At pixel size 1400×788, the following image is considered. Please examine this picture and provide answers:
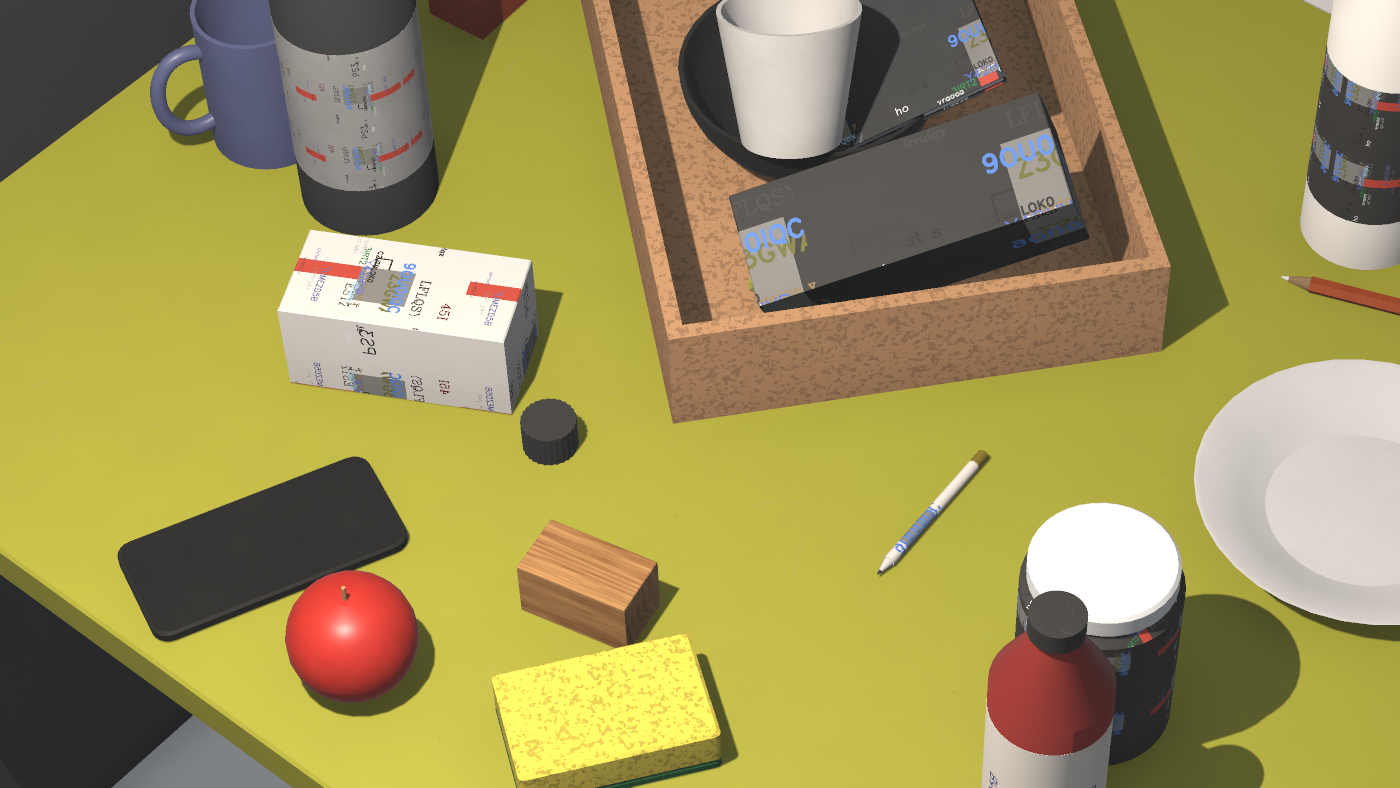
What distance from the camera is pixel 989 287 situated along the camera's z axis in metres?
1.951

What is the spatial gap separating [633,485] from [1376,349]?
458mm

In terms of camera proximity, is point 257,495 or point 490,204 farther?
point 490,204

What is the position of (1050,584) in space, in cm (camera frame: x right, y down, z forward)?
(18.3, 9.9, 173.3)

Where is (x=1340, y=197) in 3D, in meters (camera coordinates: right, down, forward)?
(0.388, -0.119, 2.017)

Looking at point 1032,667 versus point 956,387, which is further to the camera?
point 956,387

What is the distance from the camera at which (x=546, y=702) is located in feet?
5.961

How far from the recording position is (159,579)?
1911 mm

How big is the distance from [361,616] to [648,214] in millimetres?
331

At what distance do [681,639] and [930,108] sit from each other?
40.9cm

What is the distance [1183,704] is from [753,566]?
0.848 feet

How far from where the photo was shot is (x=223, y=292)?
2.070 metres

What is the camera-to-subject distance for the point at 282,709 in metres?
1.858

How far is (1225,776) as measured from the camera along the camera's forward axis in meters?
1.809

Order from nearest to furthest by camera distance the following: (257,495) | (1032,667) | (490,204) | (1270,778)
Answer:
(1032,667), (1270,778), (257,495), (490,204)

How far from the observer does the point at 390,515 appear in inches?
76.26

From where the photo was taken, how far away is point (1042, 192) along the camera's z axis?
1.937 metres
